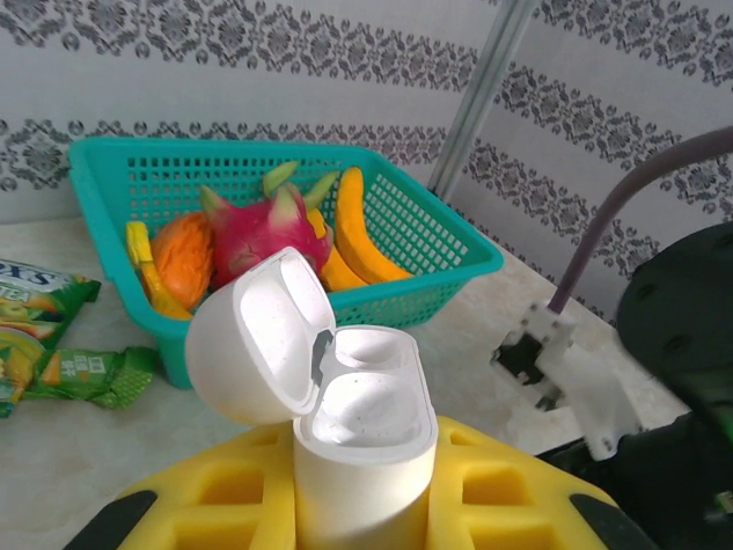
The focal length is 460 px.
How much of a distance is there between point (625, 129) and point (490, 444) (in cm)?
70.9

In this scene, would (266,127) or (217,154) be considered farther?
(266,127)

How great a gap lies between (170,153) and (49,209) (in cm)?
14.2

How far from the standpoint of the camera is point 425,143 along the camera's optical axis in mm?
799

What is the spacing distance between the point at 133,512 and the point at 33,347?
33.8 cm

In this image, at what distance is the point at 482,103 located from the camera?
783mm

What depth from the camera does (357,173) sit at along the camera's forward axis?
1.789 feet

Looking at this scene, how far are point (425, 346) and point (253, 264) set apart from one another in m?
0.205

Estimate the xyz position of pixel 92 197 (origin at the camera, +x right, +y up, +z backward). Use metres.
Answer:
(-0.206, 0.058, -0.336)

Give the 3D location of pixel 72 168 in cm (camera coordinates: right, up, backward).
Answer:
(-23.6, 8.6, -35.9)

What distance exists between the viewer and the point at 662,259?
0.157 m

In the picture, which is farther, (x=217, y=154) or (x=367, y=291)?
(x=217, y=154)

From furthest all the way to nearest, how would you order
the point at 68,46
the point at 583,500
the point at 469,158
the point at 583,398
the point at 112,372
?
the point at 469,158 → the point at 68,46 → the point at 112,372 → the point at 583,398 → the point at 583,500

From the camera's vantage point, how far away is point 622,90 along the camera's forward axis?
2.105ft

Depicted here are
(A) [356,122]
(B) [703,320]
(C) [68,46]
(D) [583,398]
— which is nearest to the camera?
(B) [703,320]

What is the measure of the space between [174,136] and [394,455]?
0.520m

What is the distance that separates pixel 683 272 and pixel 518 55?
70.2 centimetres

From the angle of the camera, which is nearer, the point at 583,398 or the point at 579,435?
the point at 583,398

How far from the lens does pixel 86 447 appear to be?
0.294 meters

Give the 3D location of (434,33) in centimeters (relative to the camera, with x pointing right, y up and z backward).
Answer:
(9.9, 34.9, -65.7)

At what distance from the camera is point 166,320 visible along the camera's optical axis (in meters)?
0.265

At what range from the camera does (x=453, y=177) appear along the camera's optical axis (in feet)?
2.815

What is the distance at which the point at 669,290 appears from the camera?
5.78 inches
